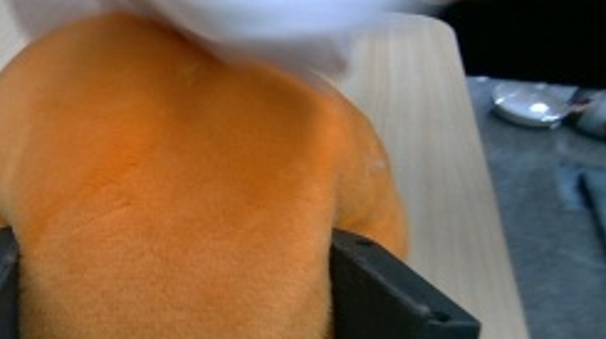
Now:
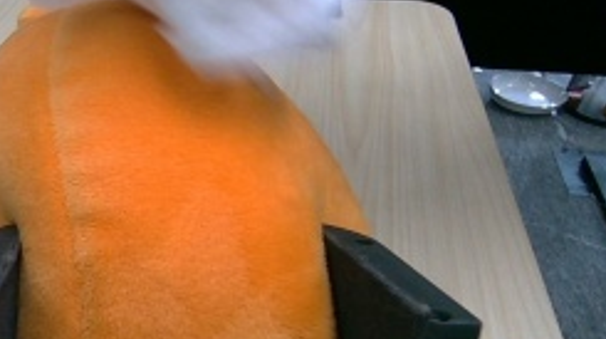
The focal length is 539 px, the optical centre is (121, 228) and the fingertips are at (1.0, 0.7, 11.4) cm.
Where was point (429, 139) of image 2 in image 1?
[417, 167]
